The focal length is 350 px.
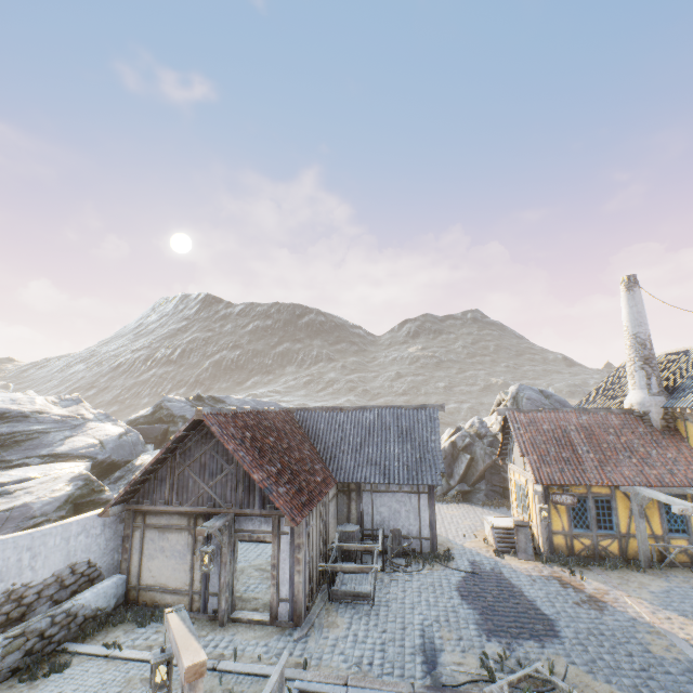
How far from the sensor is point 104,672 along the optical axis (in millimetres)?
8078

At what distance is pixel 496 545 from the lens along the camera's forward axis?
48.1 ft

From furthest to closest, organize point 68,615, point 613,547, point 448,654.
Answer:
point 613,547 → point 68,615 → point 448,654

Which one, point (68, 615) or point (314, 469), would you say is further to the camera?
point (314, 469)

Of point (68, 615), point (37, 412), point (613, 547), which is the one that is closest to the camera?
point (68, 615)

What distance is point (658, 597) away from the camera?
36.0ft

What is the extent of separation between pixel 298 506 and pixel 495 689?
5890 millimetres

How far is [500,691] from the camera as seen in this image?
7.20 m

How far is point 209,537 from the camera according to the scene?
10469 mm

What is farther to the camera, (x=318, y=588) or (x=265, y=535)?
(x=318, y=588)

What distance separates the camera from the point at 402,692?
7.39 meters

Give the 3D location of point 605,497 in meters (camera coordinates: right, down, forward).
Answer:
(10.30, 6.00, 13.77)

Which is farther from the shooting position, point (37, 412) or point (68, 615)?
point (37, 412)

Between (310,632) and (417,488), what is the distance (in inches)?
269

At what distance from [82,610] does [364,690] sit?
25.8ft

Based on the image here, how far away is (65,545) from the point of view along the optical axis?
9656mm

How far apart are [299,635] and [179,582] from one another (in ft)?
13.2

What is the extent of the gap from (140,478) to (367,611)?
7884 mm

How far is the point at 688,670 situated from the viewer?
26.1ft

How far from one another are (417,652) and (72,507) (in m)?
13.1

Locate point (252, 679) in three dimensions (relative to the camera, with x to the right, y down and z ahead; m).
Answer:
(-2.12, 7.53, 7.84)

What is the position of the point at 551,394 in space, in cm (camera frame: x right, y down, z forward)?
(1471, 345, 2484)

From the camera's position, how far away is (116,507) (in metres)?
10.5
